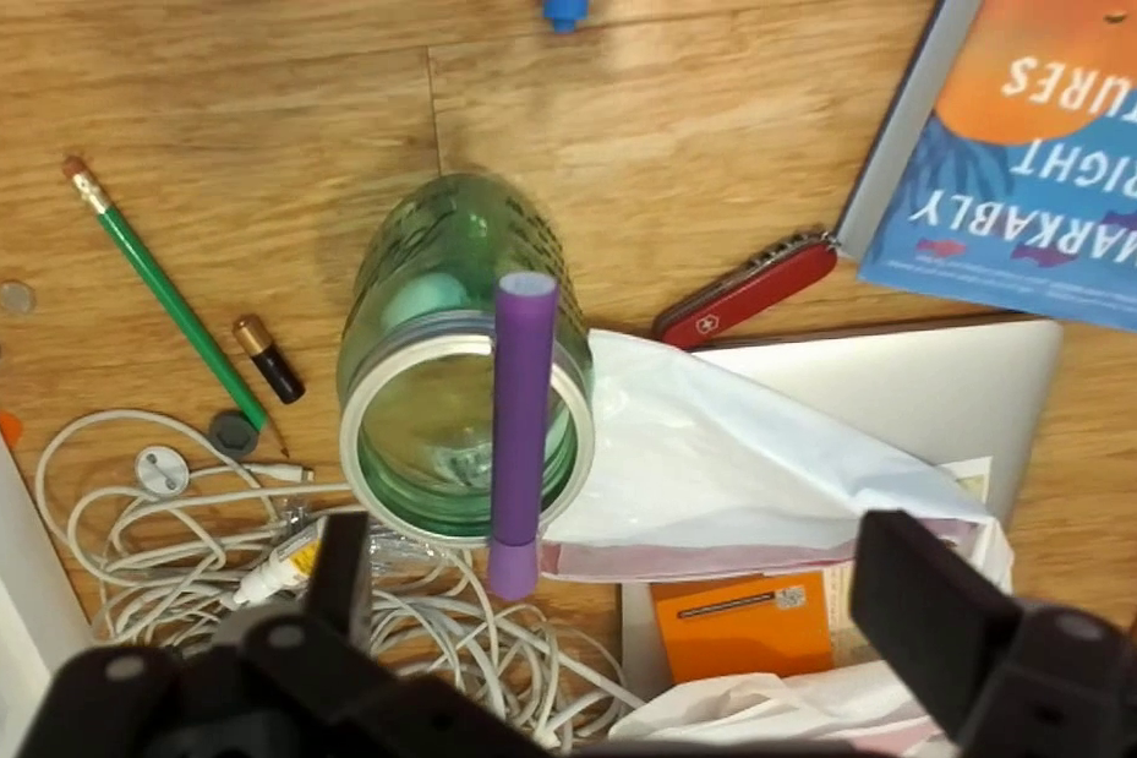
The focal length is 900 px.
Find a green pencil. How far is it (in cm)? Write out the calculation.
Location: (75, 169)
Endpoints: (66, 158), (287, 456)
Span in the image = sqrt((287 - 66)**2 + (456 - 158)**2) = 371 px
Physical span ~ 18.3 cm
Depth = focal length * physical span / span in the image = 900 * 18.3 / 371 = 44.4 cm
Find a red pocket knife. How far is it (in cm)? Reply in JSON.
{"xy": [798, 258], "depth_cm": 41.9}
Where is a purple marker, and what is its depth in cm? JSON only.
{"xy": [526, 289], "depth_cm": 24.6}
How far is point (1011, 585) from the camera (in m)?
0.545
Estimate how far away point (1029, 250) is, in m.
0.394
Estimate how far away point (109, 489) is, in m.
0.481
